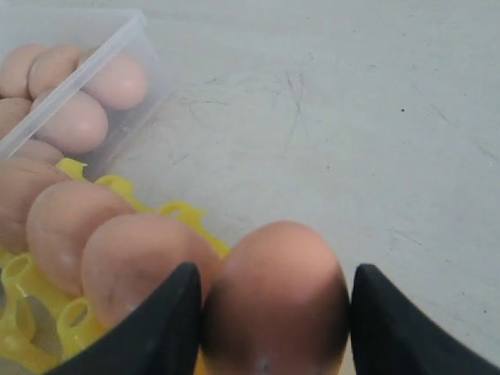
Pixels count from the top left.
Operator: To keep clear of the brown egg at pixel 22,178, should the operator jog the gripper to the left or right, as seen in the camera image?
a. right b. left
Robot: a
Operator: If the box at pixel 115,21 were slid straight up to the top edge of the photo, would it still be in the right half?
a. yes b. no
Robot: b
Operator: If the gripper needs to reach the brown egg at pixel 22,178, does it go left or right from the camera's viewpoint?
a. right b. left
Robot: b
